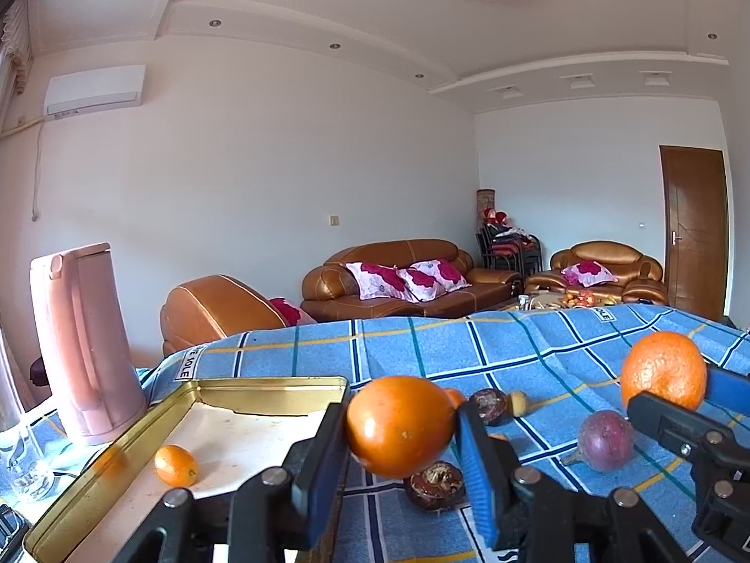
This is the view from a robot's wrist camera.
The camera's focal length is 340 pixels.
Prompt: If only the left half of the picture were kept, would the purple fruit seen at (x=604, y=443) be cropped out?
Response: Yes.

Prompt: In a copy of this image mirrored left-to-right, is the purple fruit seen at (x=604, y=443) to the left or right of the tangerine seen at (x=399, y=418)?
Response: Left.

